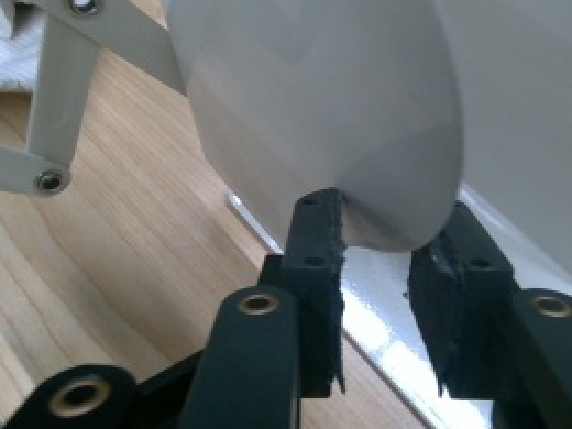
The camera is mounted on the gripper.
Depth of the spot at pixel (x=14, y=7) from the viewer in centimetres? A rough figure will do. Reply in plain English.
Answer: The estimated depth of the spot at pixel (x=14, y=7) from the camera is 28 centimetres.
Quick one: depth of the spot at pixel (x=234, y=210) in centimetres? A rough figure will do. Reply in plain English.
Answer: The distance from the camera to the spot at pixel (x=234, y=210) is 20 centimetres.
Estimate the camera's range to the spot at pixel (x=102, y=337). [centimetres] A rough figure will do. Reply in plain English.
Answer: Seen from the camera, the spot at pixel (x=102, y=337) lies at a depth of 18 centimetres.
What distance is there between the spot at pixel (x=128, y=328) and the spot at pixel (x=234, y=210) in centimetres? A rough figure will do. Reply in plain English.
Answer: The spot at pixel (x=128, y=328) and the spot at pixel (x=234, y=210) sit about 6 centimetres from each other.
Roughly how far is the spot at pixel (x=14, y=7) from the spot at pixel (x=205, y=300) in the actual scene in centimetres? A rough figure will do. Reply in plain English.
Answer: Going straight from the spot at pixel (x=14, y=7) to the spot at pixel (x=205, y=300) covers 21 centimetres.
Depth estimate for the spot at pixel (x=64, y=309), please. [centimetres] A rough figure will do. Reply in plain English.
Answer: Relative to the camera, the spot at pixel (x=64, y=309) sits at a depth of 18 centimetres.
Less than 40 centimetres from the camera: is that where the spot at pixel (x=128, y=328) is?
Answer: Yes.
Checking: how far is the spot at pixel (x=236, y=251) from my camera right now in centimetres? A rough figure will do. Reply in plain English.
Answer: Measured from the camera, the spot at pixel (x=236, y=251) is 19 centimetres away.
